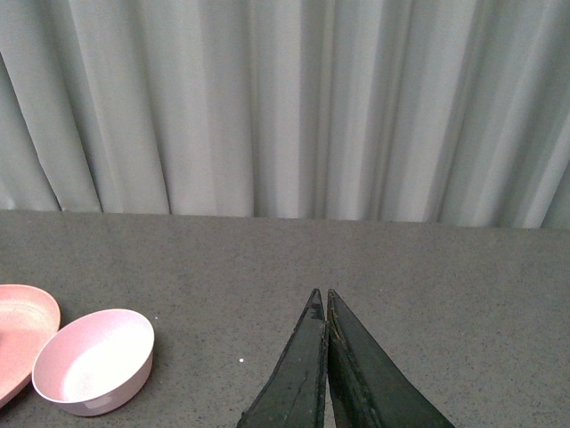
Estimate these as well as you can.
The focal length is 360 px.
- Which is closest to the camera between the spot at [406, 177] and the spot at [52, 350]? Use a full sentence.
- From the camera's viewpoint, the closer of the spot at [406, 177] and the spot at [52, 350] is the spot at [52, 350].
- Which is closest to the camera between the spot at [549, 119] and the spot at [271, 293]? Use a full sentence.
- From the camera's viewpoint, the closer of the spot at [549, 119] and the spot at [271, 293] is the spot at [271, 293].
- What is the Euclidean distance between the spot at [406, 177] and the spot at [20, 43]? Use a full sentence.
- The distance of the spot at [406, 177] from the spot at [20, 43] is about 27.4 inches.
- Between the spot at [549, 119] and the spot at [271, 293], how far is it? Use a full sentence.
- In the real scene, the spot at [271, 293] and the spot at [549, 119] are separated by 22.6 inches, point to point.
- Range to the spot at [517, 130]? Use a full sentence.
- From the viewpoint of this photo, the spot at [517, 130] is 24.5 inches away.
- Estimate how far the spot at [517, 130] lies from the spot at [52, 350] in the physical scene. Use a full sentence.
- The direct distance between the spot at [52, 350] and the spot at [517, 130] works out to 30.4 inches.
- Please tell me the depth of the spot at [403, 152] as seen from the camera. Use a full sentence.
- The spot at [403, 152] appears at a camera distance of 26.8 inches.
